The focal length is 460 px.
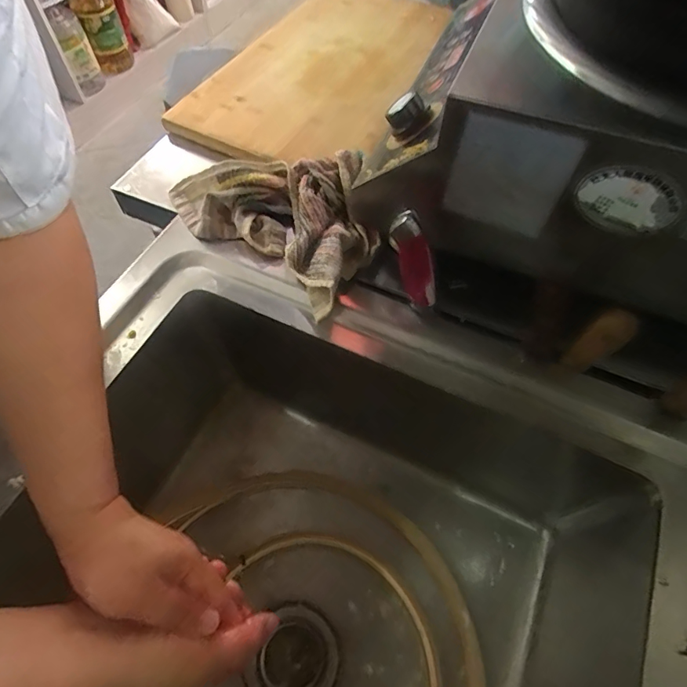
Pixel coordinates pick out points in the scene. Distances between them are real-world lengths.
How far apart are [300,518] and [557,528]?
0.34m

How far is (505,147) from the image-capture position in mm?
359

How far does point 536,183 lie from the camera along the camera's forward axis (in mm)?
374

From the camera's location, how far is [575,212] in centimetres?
38.3

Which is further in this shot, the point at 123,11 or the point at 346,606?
the point at 123,11

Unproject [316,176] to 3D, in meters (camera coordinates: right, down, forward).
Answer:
(-0.031, -0.192, 0.531)

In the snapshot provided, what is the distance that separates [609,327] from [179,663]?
0.41 m

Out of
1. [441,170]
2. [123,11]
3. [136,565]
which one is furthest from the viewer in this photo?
[123,11]

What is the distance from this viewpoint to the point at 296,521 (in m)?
0.62

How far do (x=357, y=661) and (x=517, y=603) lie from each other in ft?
0.69

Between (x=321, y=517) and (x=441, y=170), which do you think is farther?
(x=321, y=517)

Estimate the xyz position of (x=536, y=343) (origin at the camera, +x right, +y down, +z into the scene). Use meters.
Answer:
(0.192, 0.000, 0.461)

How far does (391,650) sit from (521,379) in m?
0.36

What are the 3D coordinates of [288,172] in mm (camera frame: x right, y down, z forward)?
(-66, -204, 549)

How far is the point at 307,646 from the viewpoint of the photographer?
57.7cm

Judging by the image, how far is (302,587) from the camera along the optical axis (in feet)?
1.93

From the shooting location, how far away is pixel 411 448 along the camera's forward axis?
643 millimetres

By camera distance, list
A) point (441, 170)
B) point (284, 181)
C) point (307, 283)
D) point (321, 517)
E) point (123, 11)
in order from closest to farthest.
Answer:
point (441, 170) → point (307, 283) → point (284, 181) → point (321, 517) → point (123, 11)

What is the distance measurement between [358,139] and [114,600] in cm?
55.6

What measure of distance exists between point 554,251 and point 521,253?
0.099 feet

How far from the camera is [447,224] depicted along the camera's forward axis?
1.488 ft

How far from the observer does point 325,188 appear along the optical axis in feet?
1.73

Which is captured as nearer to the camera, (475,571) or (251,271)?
(251,271)
